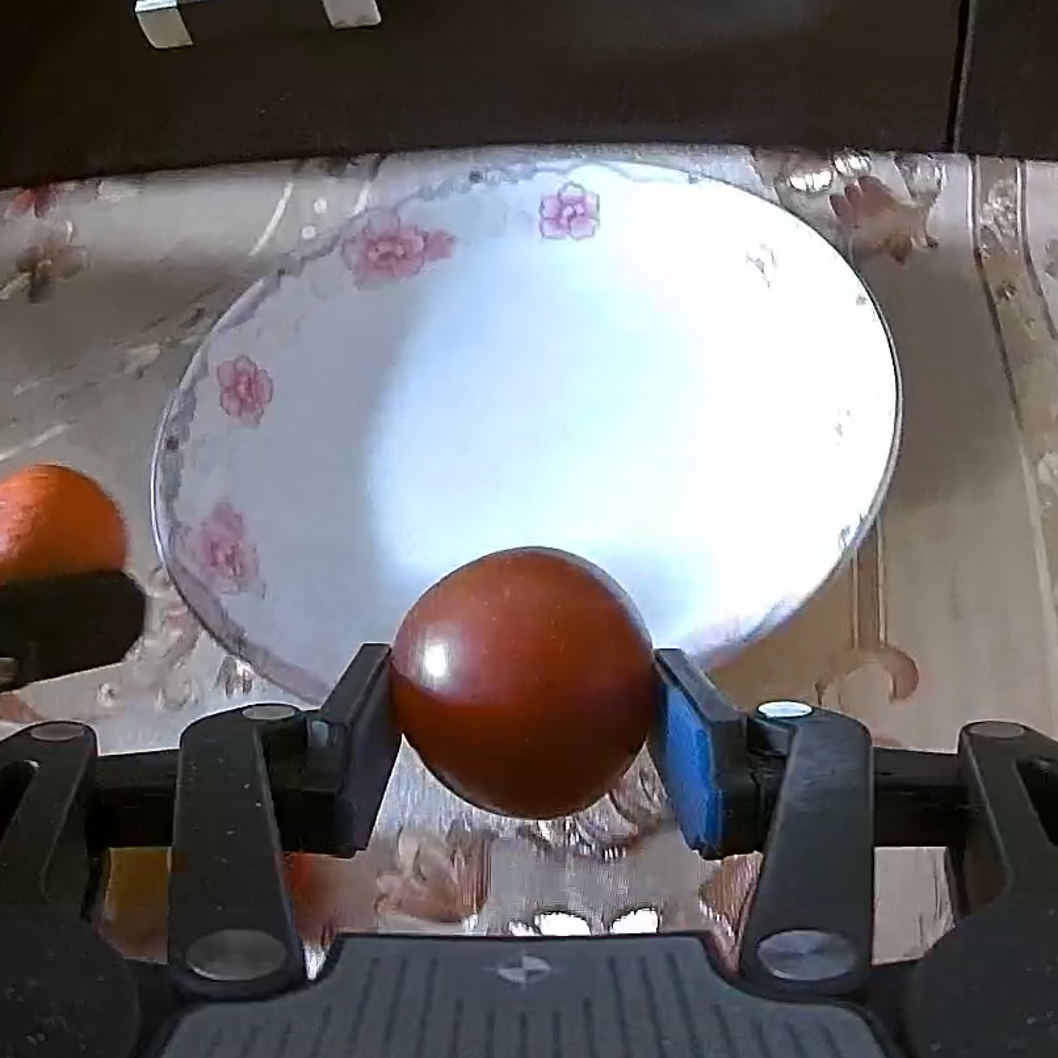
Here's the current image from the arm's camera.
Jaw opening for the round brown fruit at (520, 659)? Around 0.04 m
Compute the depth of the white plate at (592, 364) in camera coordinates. Around 0.27 m
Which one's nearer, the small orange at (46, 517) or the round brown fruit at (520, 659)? The round brown fruit
